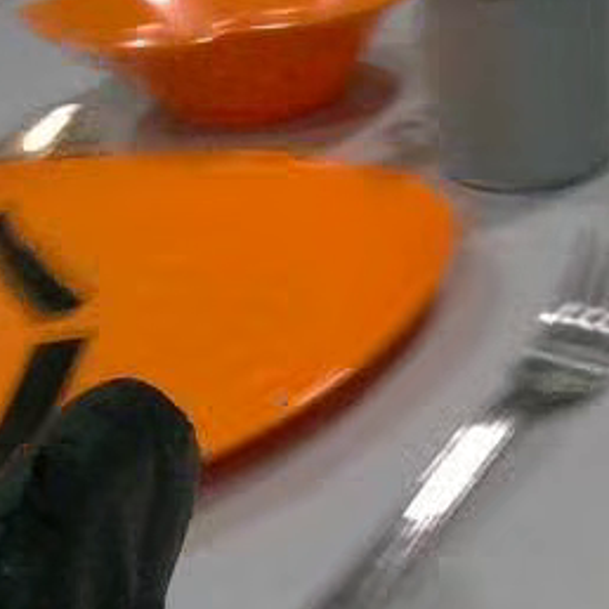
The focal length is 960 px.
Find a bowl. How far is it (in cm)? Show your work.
Pixel: (241, 31)
Opposite edges: (41, 34), (372, 29)
Size in the image = sqrt((372 - 41)**2 + (34 - 29)**2) = 331 px
Real size ~ 14.4 cm
Depth = focal length * real size / size in the image = 960 * 14.4 / 331 = 41.8 cm
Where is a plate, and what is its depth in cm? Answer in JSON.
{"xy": [237, 279], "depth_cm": 31.4}
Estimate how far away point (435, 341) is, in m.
0.28
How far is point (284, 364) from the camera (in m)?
0.27
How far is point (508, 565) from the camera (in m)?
0.21
